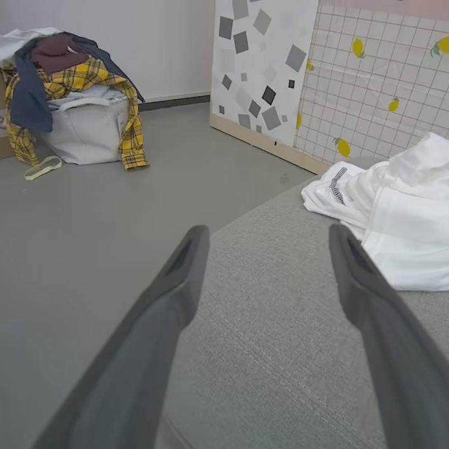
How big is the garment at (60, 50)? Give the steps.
Actual size ≈ 15.0 cm
Opposite edges: (33, 62), (77, 44)
Apparent size = sqrt((77 - 33)^2 + (62 - 44)^2) = 48 px
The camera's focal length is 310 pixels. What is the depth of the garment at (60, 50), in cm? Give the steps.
Distance from the camera = focal length * actual size / apparent size = 310 * 15.0 / 48 = 96.9 cm
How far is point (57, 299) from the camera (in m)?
0.698
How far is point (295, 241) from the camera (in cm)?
35.4
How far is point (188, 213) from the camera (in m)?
1.030
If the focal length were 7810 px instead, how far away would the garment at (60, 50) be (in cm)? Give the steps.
Distance from the camera = focal length * actual size / apparent size = 7810 * 15.0 / 48 = 2440.6 cm
